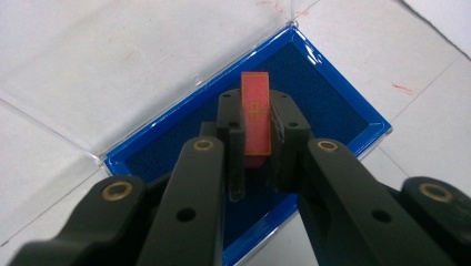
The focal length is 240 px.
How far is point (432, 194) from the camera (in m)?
0.06
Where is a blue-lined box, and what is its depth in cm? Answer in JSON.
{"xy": [334, 111], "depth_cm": 13.3}
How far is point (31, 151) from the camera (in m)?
0.14
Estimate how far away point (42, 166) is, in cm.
13.9
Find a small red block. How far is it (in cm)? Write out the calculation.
Pixel: (256, 118)
Edges: (253, 73), (259, 165)
Span in pixels = sqrt((259 - 253)^2 + (165 - 73)^2) = 92 px
Real span: about 4.2 cm
Depth = focal length * real span / span in pixels = 240 * 4.2 / 92 = 11.0 cm
